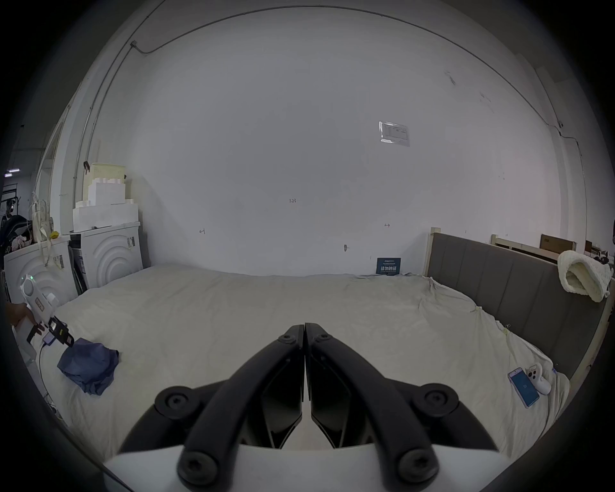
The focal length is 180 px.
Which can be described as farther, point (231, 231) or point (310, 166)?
point (231, 231)

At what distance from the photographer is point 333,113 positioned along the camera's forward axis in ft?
3.236

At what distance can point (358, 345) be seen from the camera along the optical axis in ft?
1.612

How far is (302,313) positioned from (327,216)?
643 millimetres

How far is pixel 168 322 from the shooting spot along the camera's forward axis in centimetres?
50.3

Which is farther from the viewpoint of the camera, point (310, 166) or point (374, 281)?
point (310, 166)

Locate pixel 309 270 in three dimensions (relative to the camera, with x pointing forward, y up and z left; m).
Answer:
(1.176, -0.154, -0.011)

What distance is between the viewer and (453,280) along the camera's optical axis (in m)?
0.771

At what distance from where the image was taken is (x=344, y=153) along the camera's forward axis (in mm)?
1040

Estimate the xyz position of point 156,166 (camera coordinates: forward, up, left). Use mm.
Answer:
(1062, 656, 1243)

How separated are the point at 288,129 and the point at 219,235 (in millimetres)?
846

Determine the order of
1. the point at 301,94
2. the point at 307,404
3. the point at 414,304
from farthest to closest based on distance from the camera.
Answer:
the point at 301,94 > the point at 414,304 > the point at 307,404

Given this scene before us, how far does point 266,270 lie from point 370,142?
3.589 feet

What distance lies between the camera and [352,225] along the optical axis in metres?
1.123

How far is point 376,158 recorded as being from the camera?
40.90 inches

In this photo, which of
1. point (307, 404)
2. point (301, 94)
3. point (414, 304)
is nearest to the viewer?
point (307, 404)

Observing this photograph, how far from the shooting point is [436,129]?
96.4 cm

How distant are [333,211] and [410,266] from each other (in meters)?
0.678

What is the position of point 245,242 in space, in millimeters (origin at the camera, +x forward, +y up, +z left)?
(1155, 25, 411)

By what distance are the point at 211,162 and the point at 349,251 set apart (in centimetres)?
111.8

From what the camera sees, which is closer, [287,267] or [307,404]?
[307,404]

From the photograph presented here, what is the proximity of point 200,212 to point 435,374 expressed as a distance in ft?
4.844

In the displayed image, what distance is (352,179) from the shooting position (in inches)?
42.13
